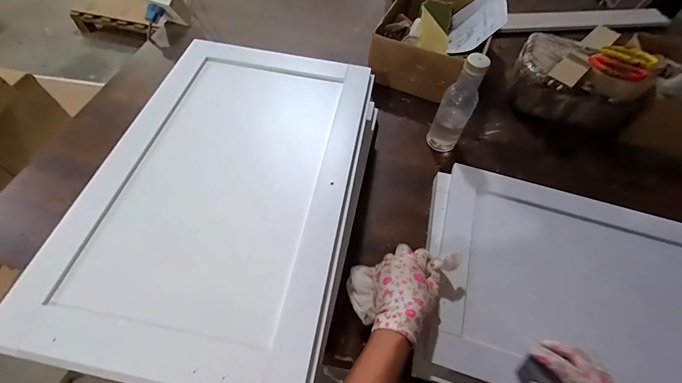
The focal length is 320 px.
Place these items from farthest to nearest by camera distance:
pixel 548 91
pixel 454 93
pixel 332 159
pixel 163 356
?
pixel 548 91
pixel 454 93
pixel 332 159
pixel 163 356

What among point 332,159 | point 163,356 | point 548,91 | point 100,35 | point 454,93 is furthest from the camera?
point 100,35

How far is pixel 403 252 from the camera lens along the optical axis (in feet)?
1.54

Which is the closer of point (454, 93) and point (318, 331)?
point (318, 331)

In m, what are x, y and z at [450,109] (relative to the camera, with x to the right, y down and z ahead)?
(0.213, -0.159, 0.615)

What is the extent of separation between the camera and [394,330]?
388 mm

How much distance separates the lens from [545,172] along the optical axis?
722 millimetres

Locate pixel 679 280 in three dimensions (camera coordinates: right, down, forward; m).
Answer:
(0.560, 0.147, 0.526)

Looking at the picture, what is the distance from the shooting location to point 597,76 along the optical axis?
61.7cm

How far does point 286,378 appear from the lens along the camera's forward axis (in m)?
0.34

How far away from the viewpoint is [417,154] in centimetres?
69.0

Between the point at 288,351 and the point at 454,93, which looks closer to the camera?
the point at 288,351

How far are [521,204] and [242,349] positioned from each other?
20.27 inches

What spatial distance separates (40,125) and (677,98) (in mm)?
1809

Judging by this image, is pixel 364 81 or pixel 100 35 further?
pixel 100 35

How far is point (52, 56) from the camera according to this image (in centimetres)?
188.0

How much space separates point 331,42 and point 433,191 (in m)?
0.58

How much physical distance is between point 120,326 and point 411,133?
0.60m

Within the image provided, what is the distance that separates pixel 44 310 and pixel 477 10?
102.9 centimetres

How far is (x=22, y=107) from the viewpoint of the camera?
110.1cm

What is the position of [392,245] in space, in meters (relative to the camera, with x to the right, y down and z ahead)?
(0.093, 0.097, 0.572)

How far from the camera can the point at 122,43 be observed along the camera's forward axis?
1.97 meters

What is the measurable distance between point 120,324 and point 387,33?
750 millimetres
